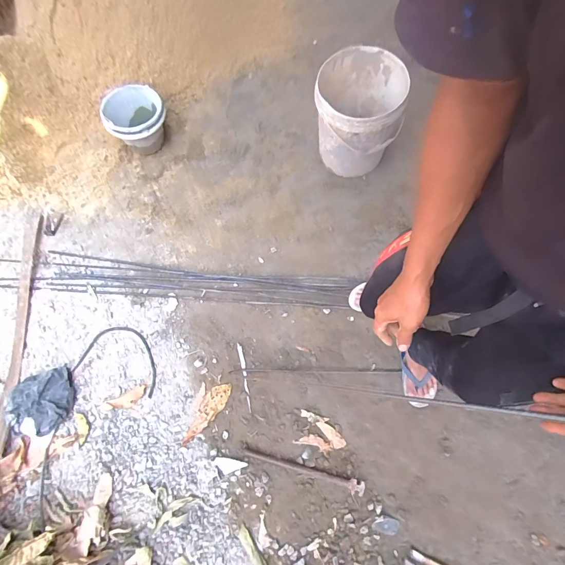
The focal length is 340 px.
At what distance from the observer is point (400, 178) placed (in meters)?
1.431

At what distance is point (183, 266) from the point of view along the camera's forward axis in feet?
4.649

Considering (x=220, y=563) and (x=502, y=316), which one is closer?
(x=502, y=316)

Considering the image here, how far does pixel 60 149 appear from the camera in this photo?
1.657m

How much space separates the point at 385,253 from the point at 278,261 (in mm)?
749

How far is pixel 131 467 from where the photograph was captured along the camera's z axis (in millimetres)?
1147

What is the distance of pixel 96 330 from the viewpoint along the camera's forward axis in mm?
1337

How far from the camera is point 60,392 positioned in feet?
3.942

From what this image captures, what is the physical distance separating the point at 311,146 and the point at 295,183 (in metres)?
0.264

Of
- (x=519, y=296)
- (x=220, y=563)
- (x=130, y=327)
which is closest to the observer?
(x=519, y=296)

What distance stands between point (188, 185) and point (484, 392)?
54.48 inches

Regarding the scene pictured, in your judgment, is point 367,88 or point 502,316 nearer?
point 502,316

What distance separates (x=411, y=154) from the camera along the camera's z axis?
1.411m

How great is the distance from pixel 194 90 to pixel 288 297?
1184mm

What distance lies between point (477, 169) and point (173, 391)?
117.3 centimetres

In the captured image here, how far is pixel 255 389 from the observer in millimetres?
1218

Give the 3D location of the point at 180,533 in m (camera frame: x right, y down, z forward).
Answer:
(-0.327, 0.802, 1.077)

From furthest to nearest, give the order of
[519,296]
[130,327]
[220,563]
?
[130,327] → [220,563] → [519,296]

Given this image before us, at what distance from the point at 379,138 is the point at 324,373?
2.895 ft

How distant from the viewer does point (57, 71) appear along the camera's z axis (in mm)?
1674

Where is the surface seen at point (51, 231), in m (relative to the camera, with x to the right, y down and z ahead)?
(-1.037, -0.227, 1.512)

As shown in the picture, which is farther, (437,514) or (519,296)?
(437,514)

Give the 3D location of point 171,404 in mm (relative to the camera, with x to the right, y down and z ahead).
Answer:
(-400, 438, 1213)
